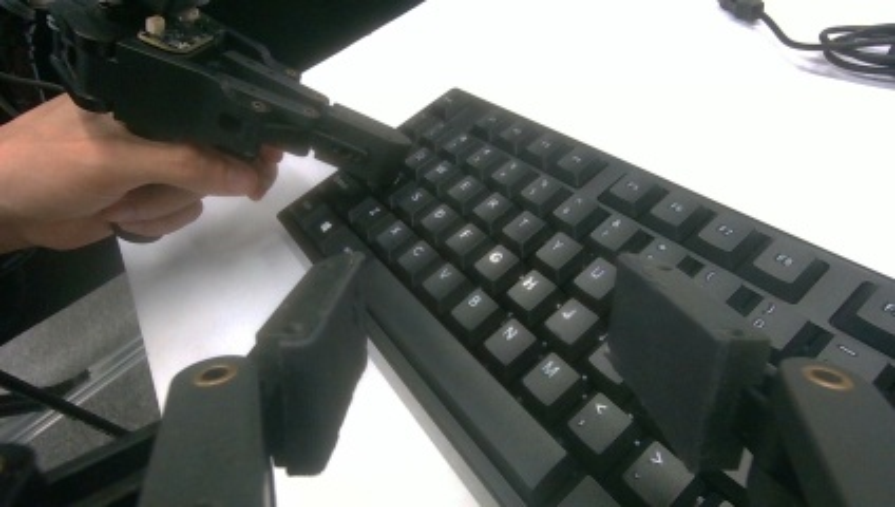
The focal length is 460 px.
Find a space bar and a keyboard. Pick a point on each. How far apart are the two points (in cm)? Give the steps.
Space bar: at (530, 459), depth ≈ 12.9 cm
Keyboard: at (507, 218), depth ≈ 19.2 cm
Offset in the image plane ≈ 7.3 cm
Depth offset = 19.2 - 12.9 = 6.3 cm
Straight-line distance = √(offset in the image plane² + depth offset²) = √(7.3² + 6.3²) = 9.6 cm
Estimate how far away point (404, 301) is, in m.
0.179
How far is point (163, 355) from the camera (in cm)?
22.0
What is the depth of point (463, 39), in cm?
35.1
